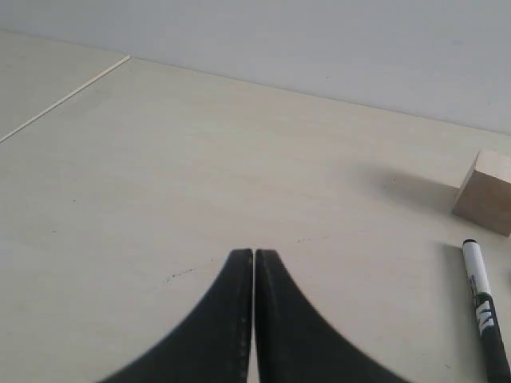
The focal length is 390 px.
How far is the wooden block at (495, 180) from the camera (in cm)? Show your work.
True size ≈ 8.1 cm
Edge pixels: (480, 224), (505, 156)
Size in the image = √((505 - 480)² + (224 - 156)²) = 72 px
Depth = focal length · true size / size in the image = 390 · 8.1 / 72 = 43.9 cm
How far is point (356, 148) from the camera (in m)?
0.538
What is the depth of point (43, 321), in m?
0.281
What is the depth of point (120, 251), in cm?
34.2
